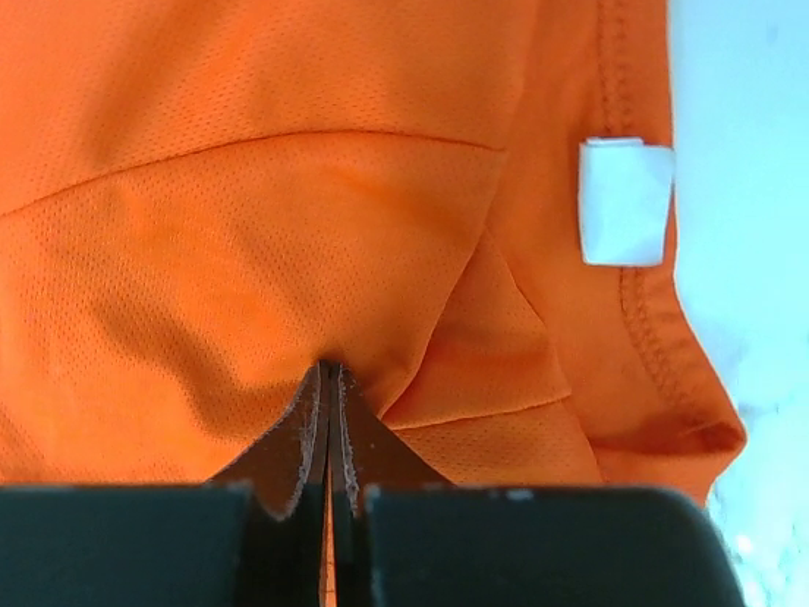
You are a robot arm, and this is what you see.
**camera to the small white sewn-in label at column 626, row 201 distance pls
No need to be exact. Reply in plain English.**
The small white sewn-in label at column 626, row 201 lies at roughly 123mm from the camera.

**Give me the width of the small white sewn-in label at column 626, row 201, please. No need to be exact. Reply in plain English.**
The small white sewn-in label at column 626, row 201 measures 19mm across.

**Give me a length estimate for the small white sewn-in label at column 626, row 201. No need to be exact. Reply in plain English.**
Lengthwise, the small white sewn-in label at column 626, row 201 comes in at around 28mm.

